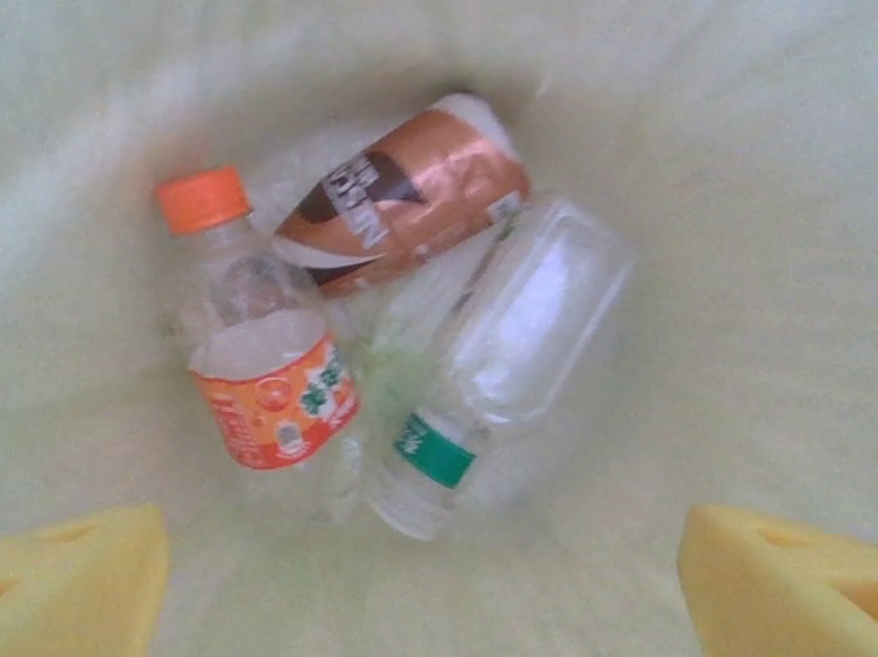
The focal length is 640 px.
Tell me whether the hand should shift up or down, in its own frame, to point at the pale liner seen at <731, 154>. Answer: up
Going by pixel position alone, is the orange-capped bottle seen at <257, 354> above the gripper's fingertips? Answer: yes
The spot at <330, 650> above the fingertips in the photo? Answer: no
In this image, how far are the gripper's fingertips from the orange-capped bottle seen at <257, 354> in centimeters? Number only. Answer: 14.7
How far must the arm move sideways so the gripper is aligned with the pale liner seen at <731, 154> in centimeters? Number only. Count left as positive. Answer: -9.8
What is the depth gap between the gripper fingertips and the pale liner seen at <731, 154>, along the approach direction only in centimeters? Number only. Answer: 13.3
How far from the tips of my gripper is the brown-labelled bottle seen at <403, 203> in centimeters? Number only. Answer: 18.4
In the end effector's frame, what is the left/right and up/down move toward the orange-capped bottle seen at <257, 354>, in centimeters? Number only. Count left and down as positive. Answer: 5.9, 4.4
